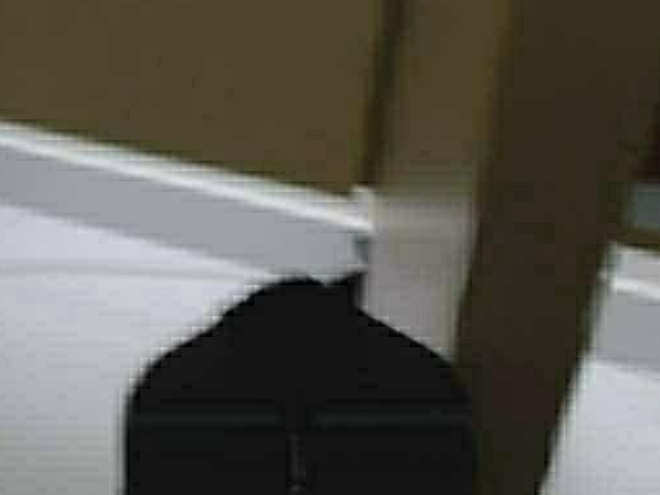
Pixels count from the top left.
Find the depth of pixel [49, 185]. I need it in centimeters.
Around 113.5 cm.

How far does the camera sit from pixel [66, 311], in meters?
Close to 0.999 m.

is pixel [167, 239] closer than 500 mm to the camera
no

